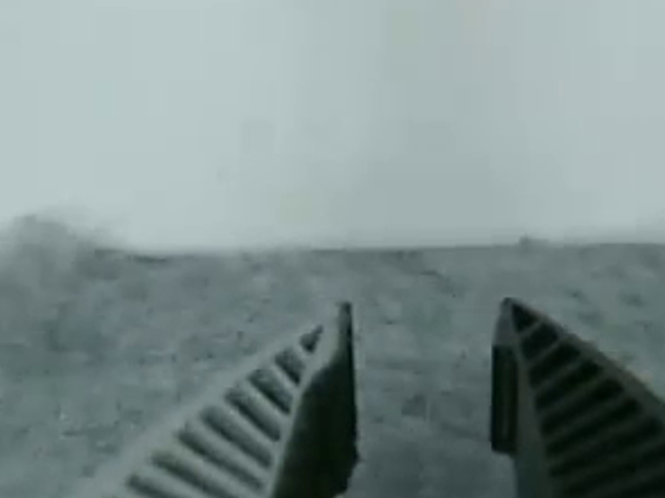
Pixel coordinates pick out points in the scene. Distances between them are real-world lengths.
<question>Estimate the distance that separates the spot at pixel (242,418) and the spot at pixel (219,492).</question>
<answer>about 1 cm</answer>
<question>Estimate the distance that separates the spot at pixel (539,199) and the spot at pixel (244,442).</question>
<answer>about 20 cm</answer>
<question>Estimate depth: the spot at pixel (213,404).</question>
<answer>about 11 cm</answer>
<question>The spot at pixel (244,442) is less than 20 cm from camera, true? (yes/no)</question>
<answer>yes</answer>
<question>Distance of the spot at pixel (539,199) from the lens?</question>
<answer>about 28 cm</answer>
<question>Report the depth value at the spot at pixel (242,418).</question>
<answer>about 11 cm</answer>
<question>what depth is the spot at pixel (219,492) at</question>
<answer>about 10 cm</answer>
